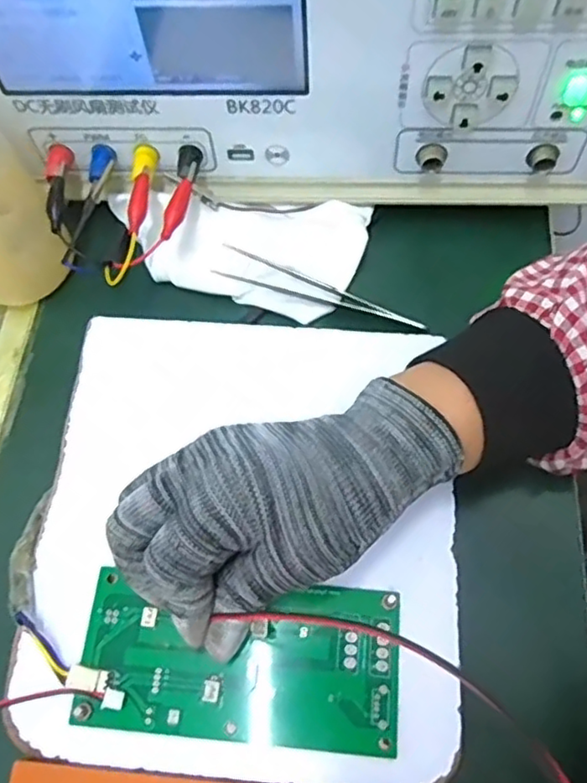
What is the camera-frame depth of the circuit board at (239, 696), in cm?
26.3
